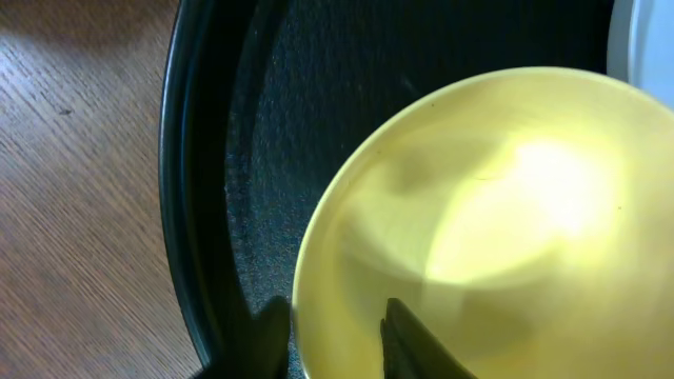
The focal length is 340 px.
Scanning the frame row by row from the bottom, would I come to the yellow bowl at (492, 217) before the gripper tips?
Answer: No.
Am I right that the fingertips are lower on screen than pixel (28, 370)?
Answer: No.
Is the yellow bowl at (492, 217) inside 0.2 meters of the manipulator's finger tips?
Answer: Yes.
